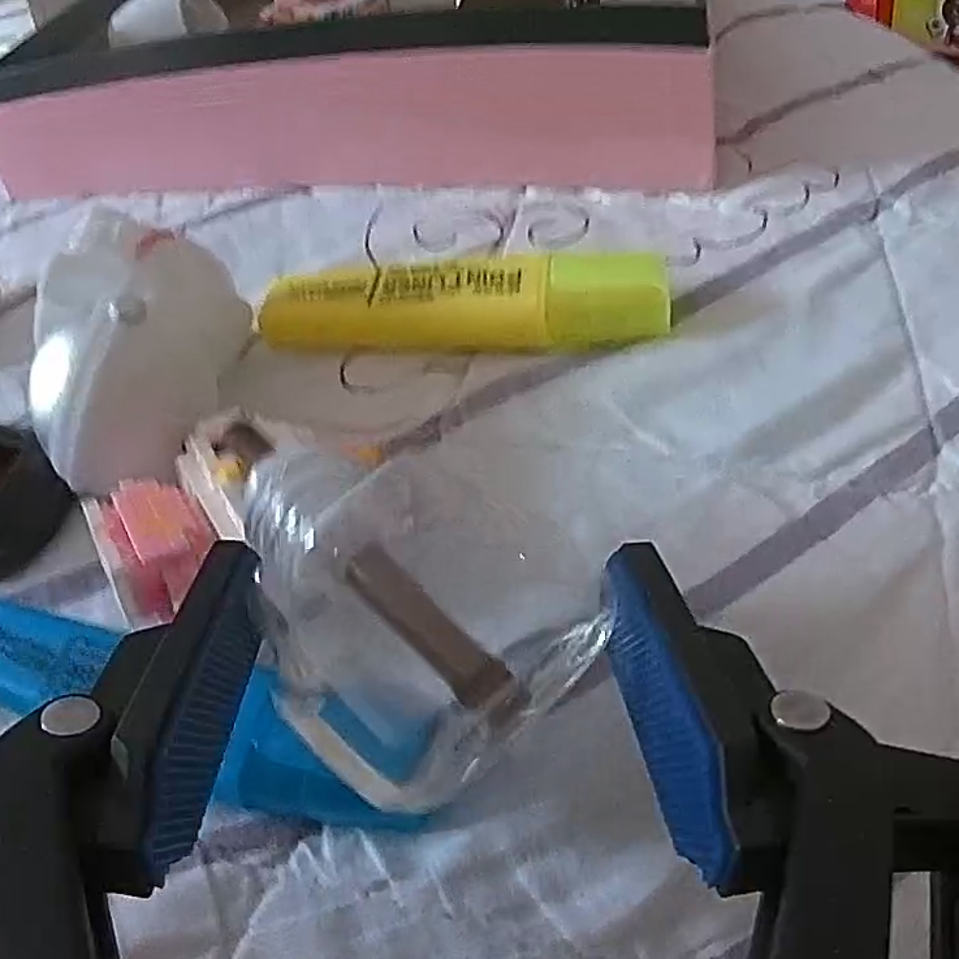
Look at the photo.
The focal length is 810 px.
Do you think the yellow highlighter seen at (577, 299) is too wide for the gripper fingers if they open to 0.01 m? Yes
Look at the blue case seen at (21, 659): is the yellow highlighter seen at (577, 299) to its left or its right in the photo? right
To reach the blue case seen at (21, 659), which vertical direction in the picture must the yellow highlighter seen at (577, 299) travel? down
